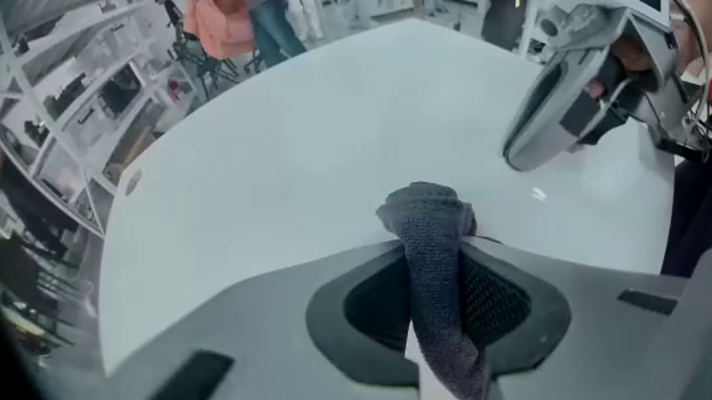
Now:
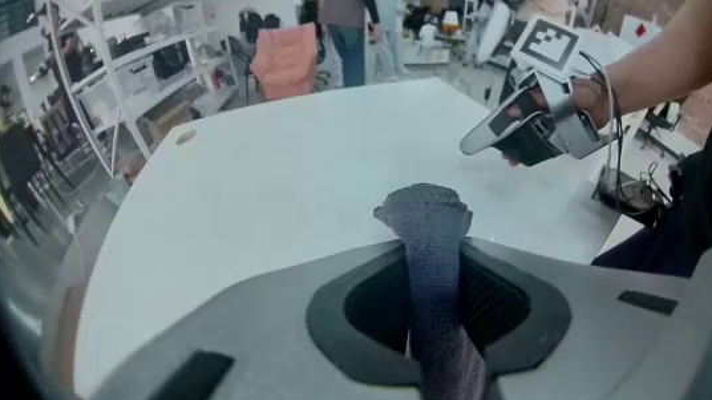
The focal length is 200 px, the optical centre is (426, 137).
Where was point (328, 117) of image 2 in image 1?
[285, 98]
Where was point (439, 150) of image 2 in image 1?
[456, 112]
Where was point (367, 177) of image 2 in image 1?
[364, 182]
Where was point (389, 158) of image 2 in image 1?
[389, 141]
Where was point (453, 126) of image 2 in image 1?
[461, 74]
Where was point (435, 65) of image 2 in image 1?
[399, 13]
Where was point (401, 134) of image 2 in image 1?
[395, 99]
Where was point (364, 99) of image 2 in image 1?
[329, 61]
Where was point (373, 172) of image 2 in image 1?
[372, 170]
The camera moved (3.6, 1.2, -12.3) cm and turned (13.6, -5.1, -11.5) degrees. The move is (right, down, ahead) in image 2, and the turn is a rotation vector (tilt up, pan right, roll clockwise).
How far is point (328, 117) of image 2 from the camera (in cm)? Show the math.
In image 1: (285, 98)
Lens distortion: too large to triangulate
Depth by eye ≈ 42.5 cm
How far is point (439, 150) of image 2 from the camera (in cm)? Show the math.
In image 1: (456, 112)
Lens distortion: small
Without the rotation = (456, 112) rotated by (-13.6, 5.1, 11.5) degrees = (474, 168)
Parallax in x = 474 - 439 = 35 px
Pixels from centre = 474 - 426 = 48 px
Depth = (focal length · move right - pixels from centre · move ahead) / parallax = (200 · 3.6 - 48 · (-12.3)) / 35 = (720 - (-590.4)) / 35 = 1310.4 / 35 = 37.4 cm
